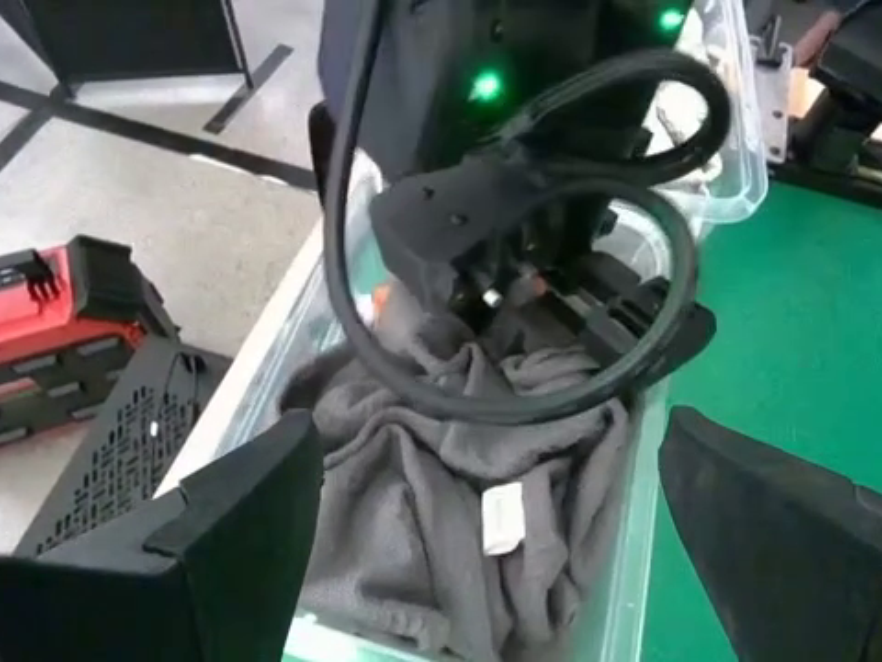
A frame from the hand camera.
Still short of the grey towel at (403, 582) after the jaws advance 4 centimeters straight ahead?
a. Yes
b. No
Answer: a
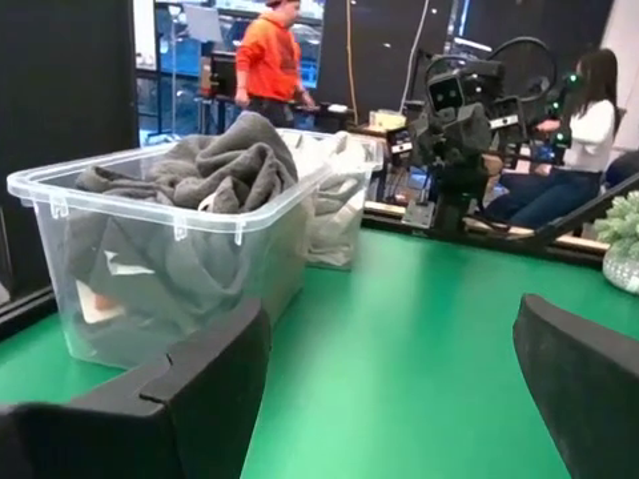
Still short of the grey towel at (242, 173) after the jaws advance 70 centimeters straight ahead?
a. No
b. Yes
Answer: a
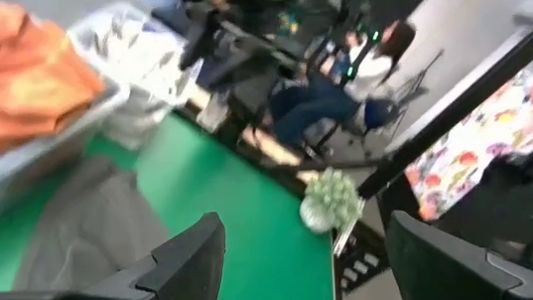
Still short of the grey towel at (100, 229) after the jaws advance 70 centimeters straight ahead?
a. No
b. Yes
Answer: a
